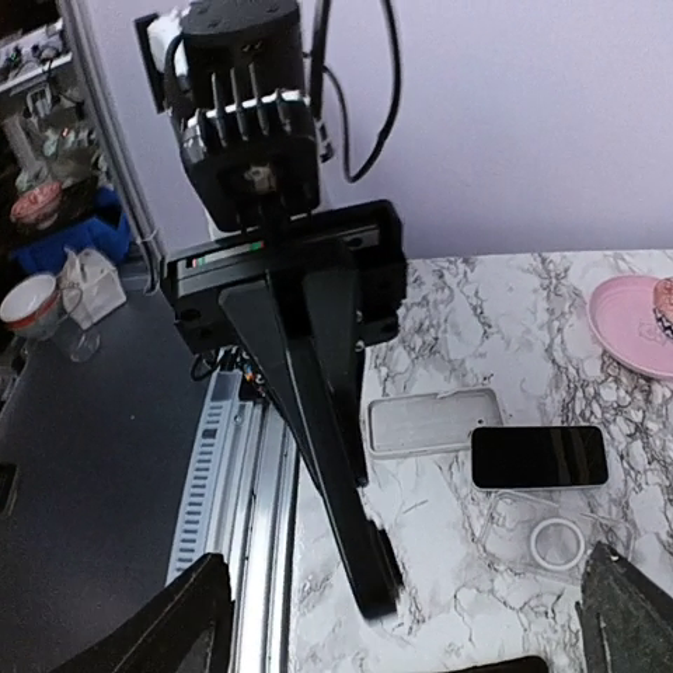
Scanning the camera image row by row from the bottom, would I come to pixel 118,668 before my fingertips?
Yes.

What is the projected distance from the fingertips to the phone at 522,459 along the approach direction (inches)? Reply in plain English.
The approach-axis offset between the TCP and the phone at 522,459 is 12.2 inches.

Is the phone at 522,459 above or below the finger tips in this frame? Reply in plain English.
The phone at 522,459 appears above the finger tips in the frame.

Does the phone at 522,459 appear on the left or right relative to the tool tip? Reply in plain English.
Aligning the TCP with the phone at 522,459 requires a shift to the right.

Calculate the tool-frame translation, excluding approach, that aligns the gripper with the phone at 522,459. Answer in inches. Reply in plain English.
The sideways and vertical offset from the gripper's axis to the phone at 522,459 is 4.8 inches to the right and 9.3 inches down.

